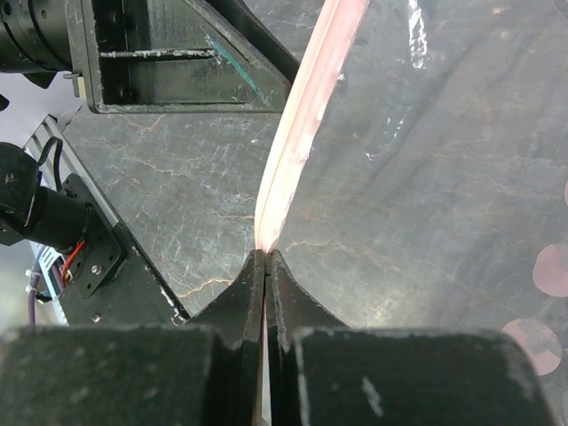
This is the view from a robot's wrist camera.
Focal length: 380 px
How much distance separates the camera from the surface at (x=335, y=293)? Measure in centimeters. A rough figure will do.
Its depth is about 28 centimeters.

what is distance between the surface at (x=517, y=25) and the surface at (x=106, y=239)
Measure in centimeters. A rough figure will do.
43 centimeters

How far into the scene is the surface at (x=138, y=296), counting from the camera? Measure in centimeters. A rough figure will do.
Approximately 38 centimeters.

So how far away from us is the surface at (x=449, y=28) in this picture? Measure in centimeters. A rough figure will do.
The surface at (x=449, y=28) sits about 32 centimeters away.

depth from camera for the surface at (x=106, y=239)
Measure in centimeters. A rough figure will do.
Maybe 42 centimeters.

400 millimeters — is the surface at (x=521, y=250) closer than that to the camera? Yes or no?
yes

